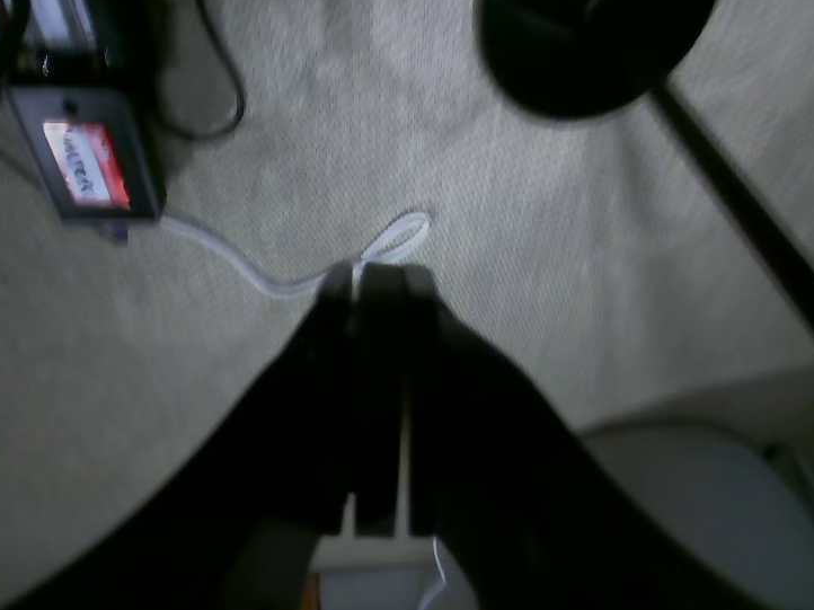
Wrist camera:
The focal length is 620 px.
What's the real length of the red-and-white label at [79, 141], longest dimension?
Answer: 7.5 cm.
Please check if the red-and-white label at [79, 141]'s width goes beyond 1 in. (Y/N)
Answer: Y.
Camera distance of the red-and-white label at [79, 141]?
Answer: 51.2 cm.
